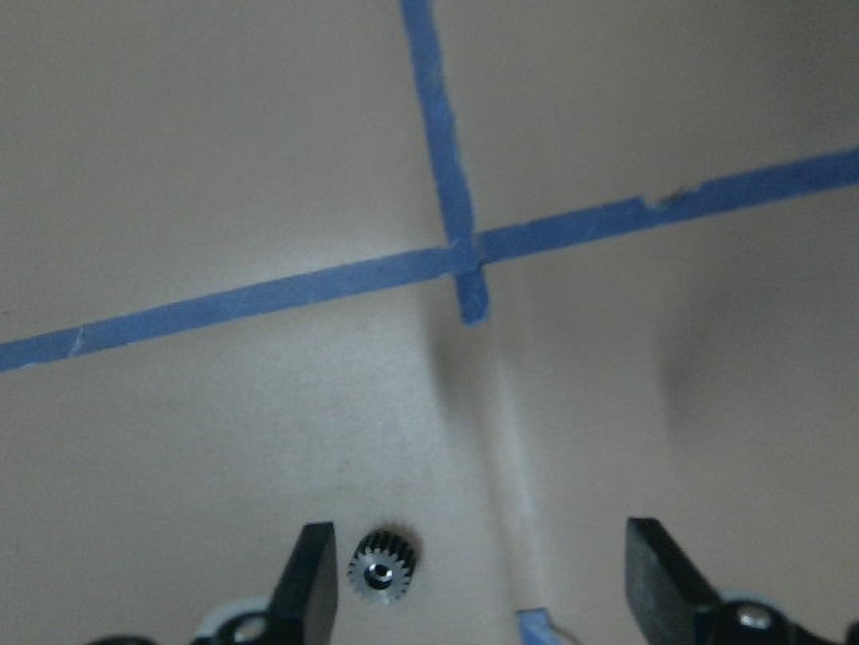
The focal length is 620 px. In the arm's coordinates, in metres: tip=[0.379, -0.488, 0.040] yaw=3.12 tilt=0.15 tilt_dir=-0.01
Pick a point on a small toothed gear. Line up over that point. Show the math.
Small toothed gear: at (383, 563)
Where the gripper would land: (489, 479)
Error right in the image ≈ -0.035 m
Error up in the image ≈ -0.029 m
Image right, in the arm's axes = (cos(yaw), sin(yaw)) = (cos(3.12), sin(3.12)) = (-1.000, 0.022)
Image up, in the arm's axes = (-sin(yaw), cos(yaw)) = (-0.022, -1.000)
Move = error right · image right + error up · image up = -0.035 · (-1.000, 0.022) + (-0.029) · (-0.022, -1.000) = (0.036, 0.028) m
Goal = tip + move = (0.379, -0.488) + (0.036, 0.028) = (0.415, -0.460) m
Distance to move = √(0.036² + 0.028²) = 0.046 m
Lined up already (within 0.02 m)? 0.046 ≥ 0.02, so no
